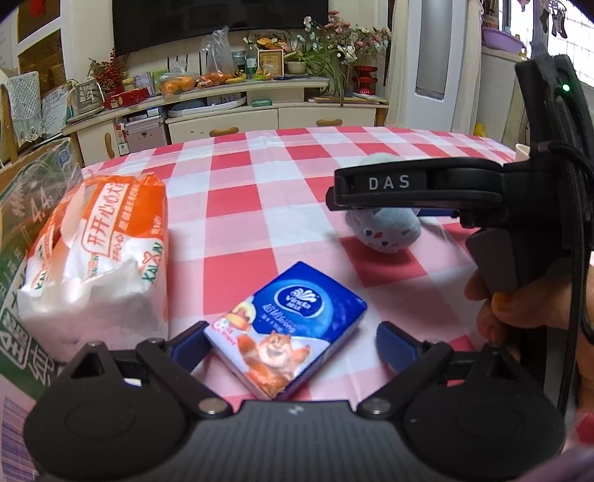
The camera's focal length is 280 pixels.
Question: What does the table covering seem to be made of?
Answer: It seems to be made of fabric or a cloth-like material.

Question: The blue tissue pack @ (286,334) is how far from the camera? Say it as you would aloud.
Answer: Five inches.

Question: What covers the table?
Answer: A checked cloth in pink, red and white covers it.

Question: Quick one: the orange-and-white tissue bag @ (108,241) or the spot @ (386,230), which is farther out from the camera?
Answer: The spot @ (386,230).

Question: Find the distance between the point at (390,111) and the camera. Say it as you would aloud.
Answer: Forty-eight inches.

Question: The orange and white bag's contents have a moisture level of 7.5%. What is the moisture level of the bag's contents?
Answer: 7.5%

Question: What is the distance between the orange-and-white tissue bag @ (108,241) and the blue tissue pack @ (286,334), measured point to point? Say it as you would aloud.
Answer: Four inches.

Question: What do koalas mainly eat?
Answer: Koalas mainly eat eucalyptus leaves.

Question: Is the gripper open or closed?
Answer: It is open.

